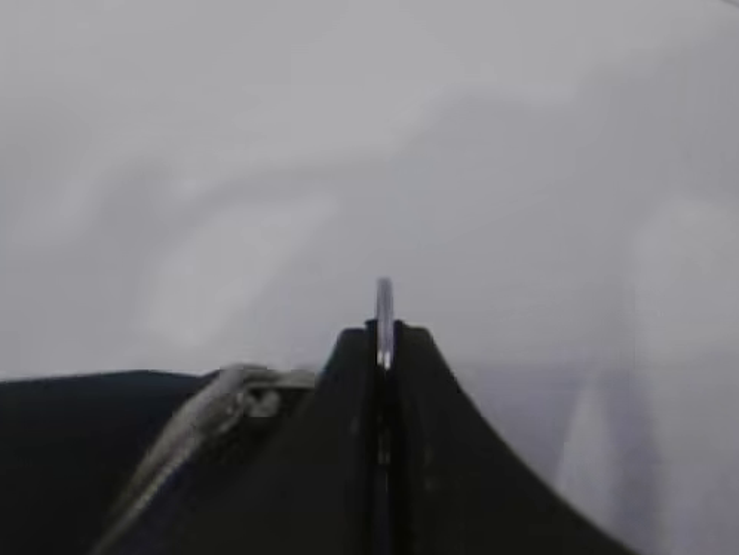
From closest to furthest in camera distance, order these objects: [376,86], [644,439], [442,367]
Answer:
[442,367]
[644,439]
[376,86]

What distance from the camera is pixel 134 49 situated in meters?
0.408

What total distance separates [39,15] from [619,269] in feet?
1.197

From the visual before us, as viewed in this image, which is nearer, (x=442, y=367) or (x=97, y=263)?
(x=442, y=367)

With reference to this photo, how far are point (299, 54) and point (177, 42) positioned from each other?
2.94 inches

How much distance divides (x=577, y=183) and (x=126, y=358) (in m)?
0.219

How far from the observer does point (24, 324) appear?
364 mm

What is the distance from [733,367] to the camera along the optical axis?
0.911ft

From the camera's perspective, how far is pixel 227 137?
0.372m

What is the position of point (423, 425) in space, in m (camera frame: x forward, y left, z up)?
(0.088, -0.006, -0.017)

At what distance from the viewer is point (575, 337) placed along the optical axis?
0.971 feet

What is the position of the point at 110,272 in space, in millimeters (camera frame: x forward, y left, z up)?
(361, 126, 3)

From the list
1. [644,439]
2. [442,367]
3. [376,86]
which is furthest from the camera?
[376,86]

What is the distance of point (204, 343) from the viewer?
336 millimetres

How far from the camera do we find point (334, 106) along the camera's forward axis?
0.362 m

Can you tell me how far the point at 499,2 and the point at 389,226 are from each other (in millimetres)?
131

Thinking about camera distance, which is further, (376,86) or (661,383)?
(376,86)

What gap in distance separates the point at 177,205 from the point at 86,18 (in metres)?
0.149

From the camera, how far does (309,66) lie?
0.374 metres

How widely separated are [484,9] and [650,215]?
136mm

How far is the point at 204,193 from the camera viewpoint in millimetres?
363

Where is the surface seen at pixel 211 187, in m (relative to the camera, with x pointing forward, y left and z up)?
(0.364, 0.079, 0.045)

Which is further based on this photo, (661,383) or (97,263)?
(97,263)
